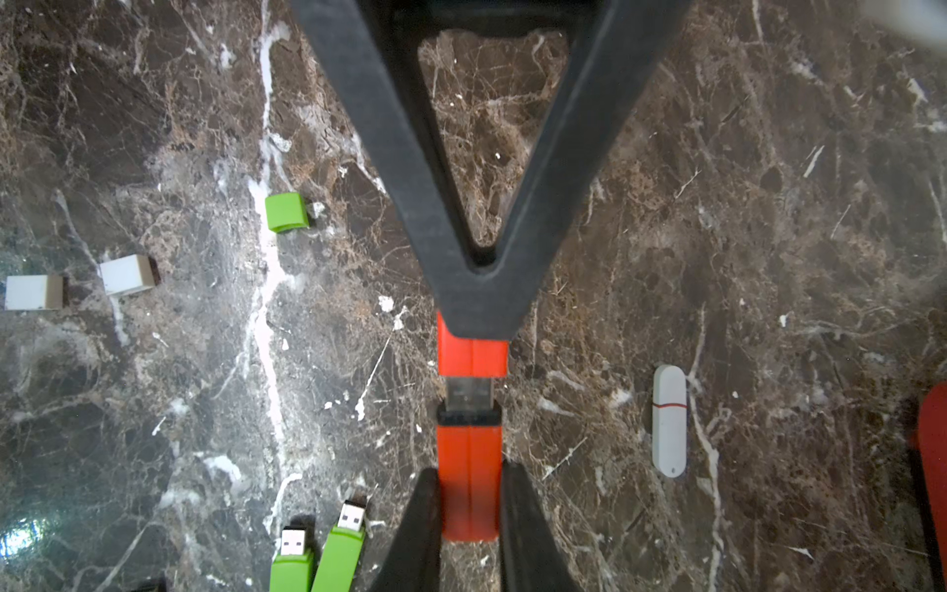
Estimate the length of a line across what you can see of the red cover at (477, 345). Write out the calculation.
Real span ~ 1.7 cm
Opposite edges: (437, 344), (508, 346)
Apparent span = sqrt((508 - 437)**2 + (346 - 344)**2) = 71 px
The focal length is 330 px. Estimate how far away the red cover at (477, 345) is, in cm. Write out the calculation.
Depth = focal length * real span / apparent span = 330 * 1.7 / 71 = 7.9 cm
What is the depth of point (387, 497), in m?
0.183
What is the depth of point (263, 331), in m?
0.181
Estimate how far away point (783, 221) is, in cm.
21.9
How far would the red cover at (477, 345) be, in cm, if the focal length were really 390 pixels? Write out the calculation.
Depth = focal length * real span / apparent span = 390 * 1.7 / 71 = 9.3 cm
